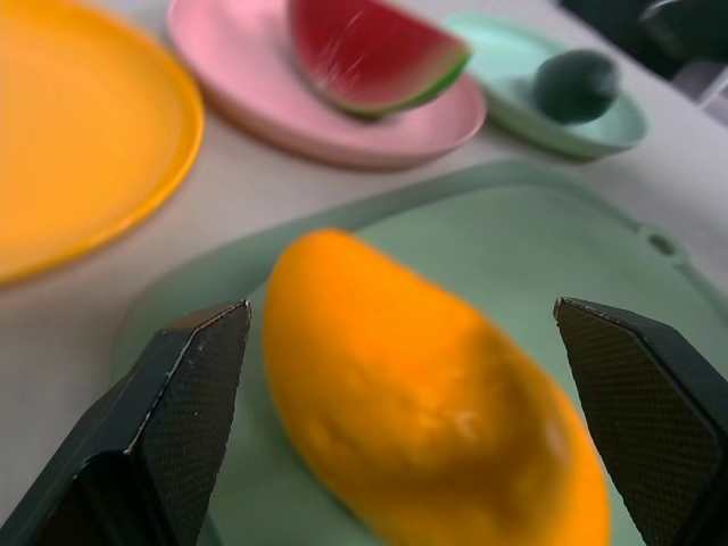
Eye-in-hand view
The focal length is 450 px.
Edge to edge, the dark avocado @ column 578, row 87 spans 2.5 inches.
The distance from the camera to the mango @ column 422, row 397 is 3.8 inches.
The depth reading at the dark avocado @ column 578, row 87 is 13.1 inches.
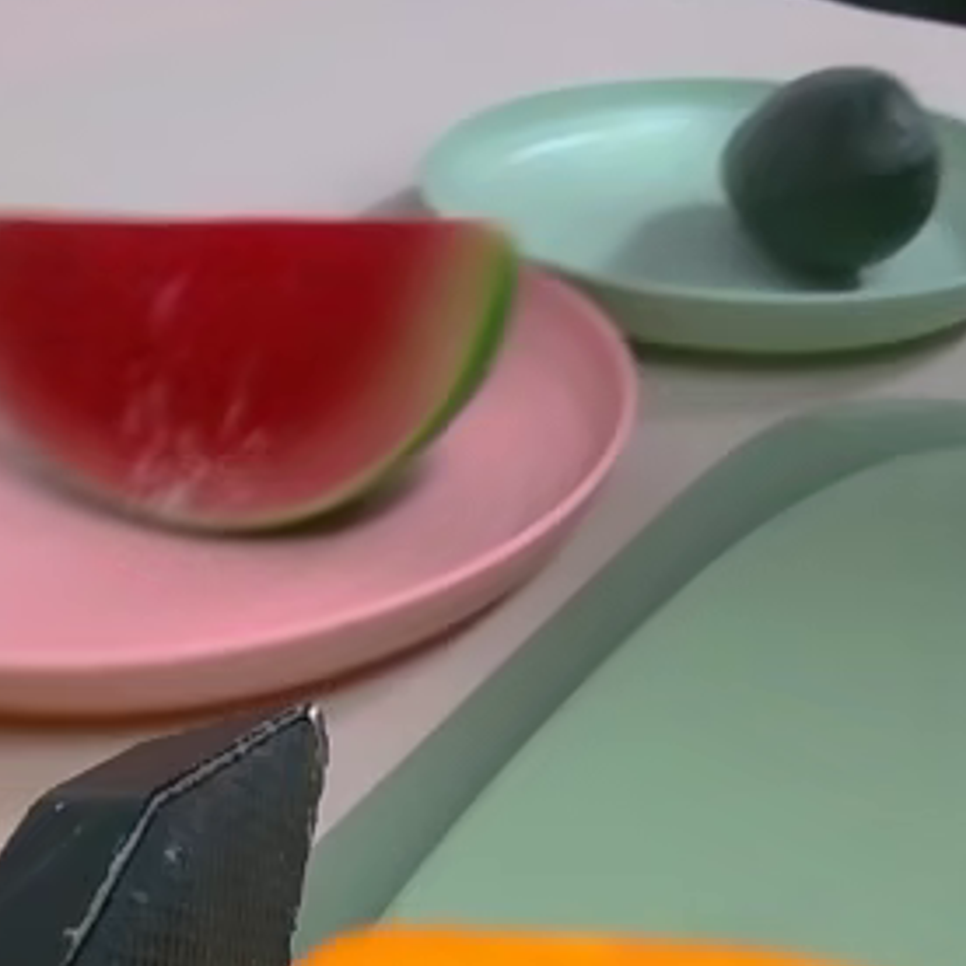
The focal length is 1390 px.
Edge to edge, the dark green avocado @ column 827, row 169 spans 2.4 inches.
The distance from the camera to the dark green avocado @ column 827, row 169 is 14.9 inches.
